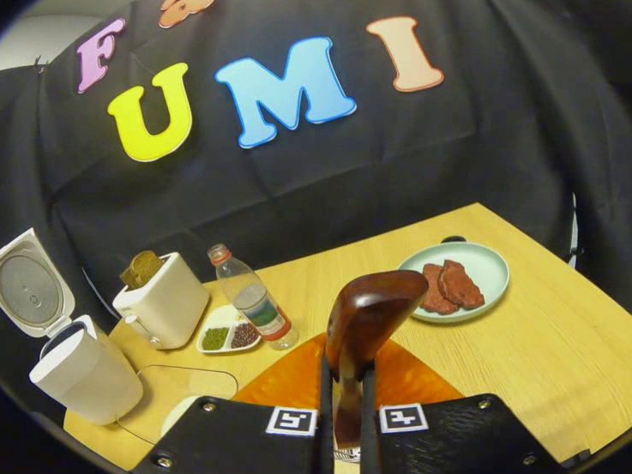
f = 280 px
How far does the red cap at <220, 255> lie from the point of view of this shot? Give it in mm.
374 millimeters.
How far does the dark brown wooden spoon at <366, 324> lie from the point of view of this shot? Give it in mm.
86 millimeters.
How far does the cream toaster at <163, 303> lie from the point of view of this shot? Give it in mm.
510 millimeters.
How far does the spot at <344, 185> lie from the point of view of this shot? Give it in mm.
757 millimeters.
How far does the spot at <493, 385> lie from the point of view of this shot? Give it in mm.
232 millimeters.
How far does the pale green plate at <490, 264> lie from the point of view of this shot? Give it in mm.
404 millimeters.
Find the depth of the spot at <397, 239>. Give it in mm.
653 millimeters.
